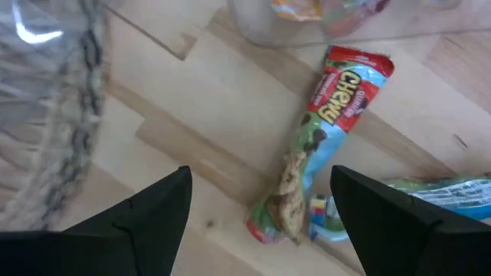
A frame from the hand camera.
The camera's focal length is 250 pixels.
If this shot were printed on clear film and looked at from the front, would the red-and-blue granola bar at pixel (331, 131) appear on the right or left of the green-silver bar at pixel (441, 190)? Left.
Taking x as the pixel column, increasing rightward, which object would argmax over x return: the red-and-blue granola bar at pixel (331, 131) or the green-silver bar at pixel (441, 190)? The green-silver bar.
